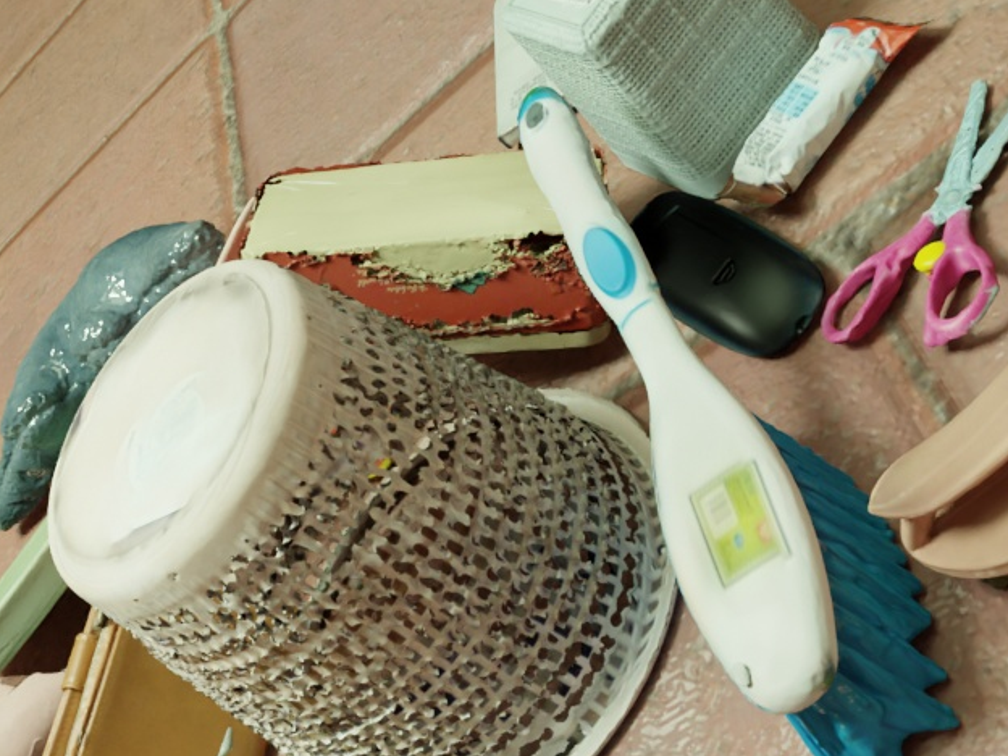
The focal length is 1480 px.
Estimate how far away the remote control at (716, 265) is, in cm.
65.2
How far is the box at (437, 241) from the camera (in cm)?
68.9
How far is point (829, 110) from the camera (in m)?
0.629
